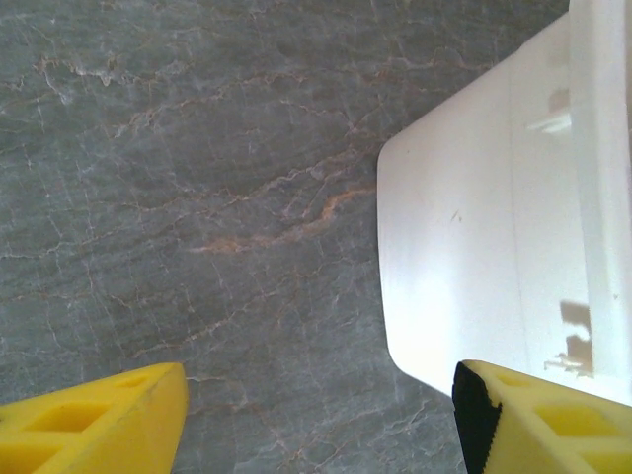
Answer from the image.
- the surface at (59, 299) → the surface at (391, 315) length: 21.0 cm
- range to the surface at (75, 127): 22.2 cm
- the surface at (403, 85) range from camera: 31.2 cm
